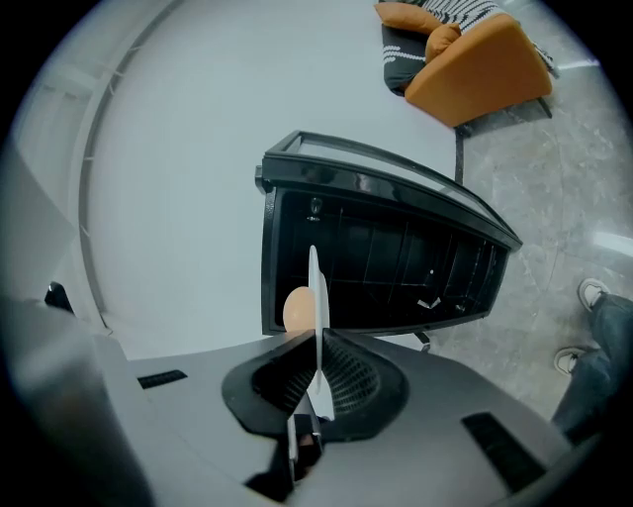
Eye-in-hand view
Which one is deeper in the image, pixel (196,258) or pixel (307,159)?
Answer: Pixel (196,258).
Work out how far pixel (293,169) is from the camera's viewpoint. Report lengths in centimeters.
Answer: Approx. 28.2 cm.
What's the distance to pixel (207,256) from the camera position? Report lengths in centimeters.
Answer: Approx. 71.7 cm.
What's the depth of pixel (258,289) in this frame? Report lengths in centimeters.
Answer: Approx. 78.8 cm.
